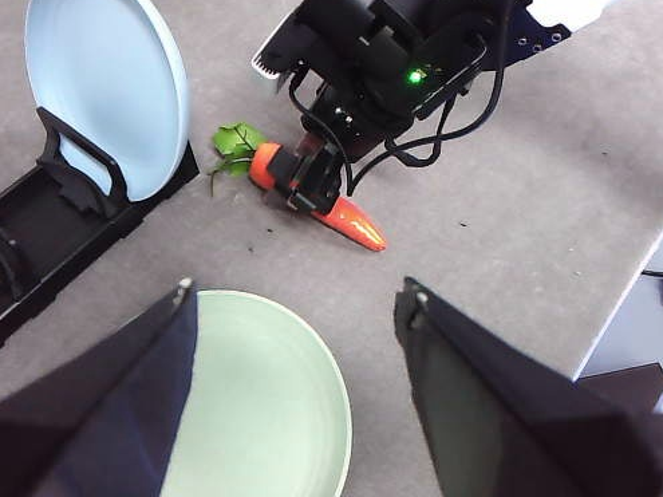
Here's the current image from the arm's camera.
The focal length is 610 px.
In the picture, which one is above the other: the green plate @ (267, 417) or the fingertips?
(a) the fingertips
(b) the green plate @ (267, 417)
a
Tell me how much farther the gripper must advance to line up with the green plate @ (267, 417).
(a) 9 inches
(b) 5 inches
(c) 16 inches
a
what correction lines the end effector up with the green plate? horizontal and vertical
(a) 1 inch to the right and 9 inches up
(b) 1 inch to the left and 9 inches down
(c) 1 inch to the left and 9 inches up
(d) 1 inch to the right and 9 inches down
b
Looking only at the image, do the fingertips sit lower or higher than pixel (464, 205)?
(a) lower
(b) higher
a
